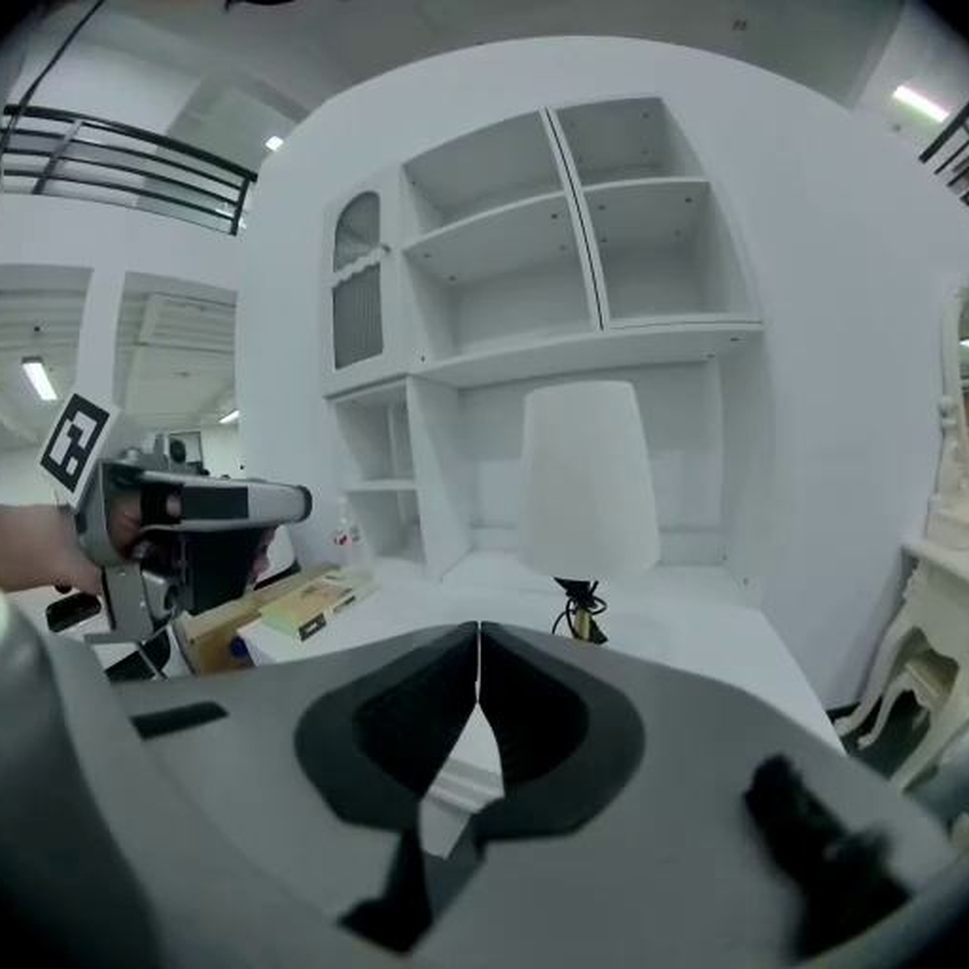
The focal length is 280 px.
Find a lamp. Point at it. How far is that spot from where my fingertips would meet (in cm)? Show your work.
Where the fingertips would meet: pixel (458, 615), depth ~ 10.7 cm
Lamp: pixel (583, 481), depth ~ 23.9 cm
Forward = object depth - fingertip depth = 23.9 - 10.7 = 13.2 cm
Right of the fingertips ~ 10.0 cm
Down from the fingertips ~ -5.3 cm
Total distance = sqrt(forward**2 + right**2 + down**2) = sqrt(13.2**2 + 10.0**2 + (-5.3)**2) = 17.4 cm
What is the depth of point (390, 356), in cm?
61.4
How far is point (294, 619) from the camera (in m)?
0.496
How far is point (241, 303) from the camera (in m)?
1.411
